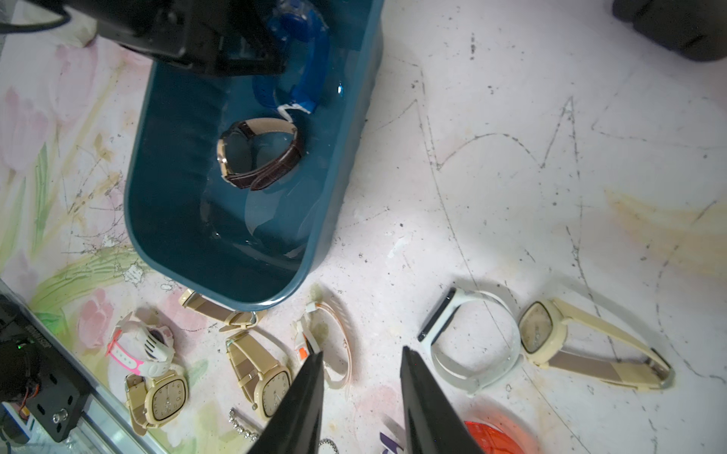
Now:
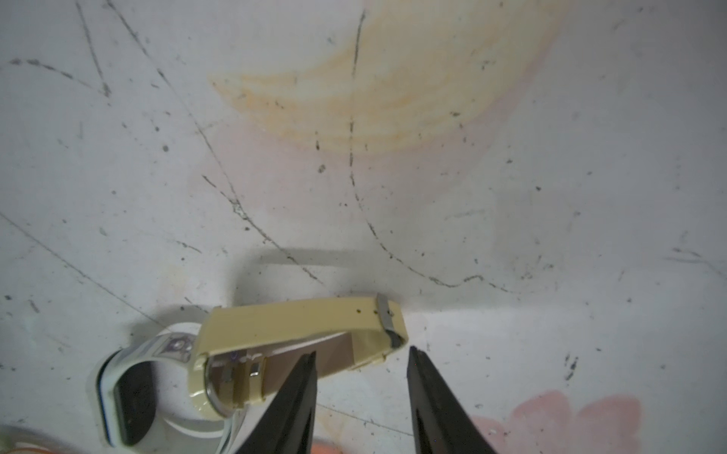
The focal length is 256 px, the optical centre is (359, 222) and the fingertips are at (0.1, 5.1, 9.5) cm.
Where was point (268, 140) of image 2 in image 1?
[618, 229]
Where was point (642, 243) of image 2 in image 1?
out of view
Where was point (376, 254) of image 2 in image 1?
[651, 324]
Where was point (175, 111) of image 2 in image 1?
[573, 191]
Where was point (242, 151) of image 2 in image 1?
[598, 226]
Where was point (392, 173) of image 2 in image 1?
[690, 283]
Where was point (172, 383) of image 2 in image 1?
[453, 325]
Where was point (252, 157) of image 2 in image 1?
[602, 232]
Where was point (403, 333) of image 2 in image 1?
[671, 380]
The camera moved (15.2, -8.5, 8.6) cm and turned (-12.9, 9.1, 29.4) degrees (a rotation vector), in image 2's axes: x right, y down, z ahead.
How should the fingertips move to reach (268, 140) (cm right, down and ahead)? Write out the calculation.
Match in image 1: (618, 229)
Lens distortion: small
Corrected for the turn = (618, 229) rotated by (12.9, -9.1, -29.4) degrees = (522, 64)
Disparity in x = 522 - 268 = 254 px
Pixels from centre = 522 - 359 = 163 px
Depth = (focal length · move right - pixels from centre · move ahead) / disparity = (256 · 15.2 - 163 · 8.6) / 254 = (3891.2 - 1401.8) / 254 = 2489.4 / 254 = 9.8 cm
Right of the camera ≈ -3.5 cm
Down from the camera ≈ -2.9 cm
Offset = (right, down, depth) - fingertips = (-3.5, -2.9, 9.8) - (0.1, 5.1, 9.5) = (-3.6, -8.0, 0.3) cm
Would the fingertips close on that exact spot? no
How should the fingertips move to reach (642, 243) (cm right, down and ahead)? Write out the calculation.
Match in image 1: out of view, so can't triangulate
Estimated depth ≈ 10.3 cm
Right of the camera = (x - centre x) · depth / focal length = (642 - 359) · 10.3 / 256 = 11.4 cm
Down from the camera = (y - centre y) · depth / focal length = (243 - 222) · 10.3 / 256 = 0.8 cm
Offset = (right, down, depth) - fingertips = (11.4, 0.8, 10.3) - (0.1, 5.1, 9.5) = (11.3, -4.3, 0.8) cm
Would the fingertips close on that exact spot? no
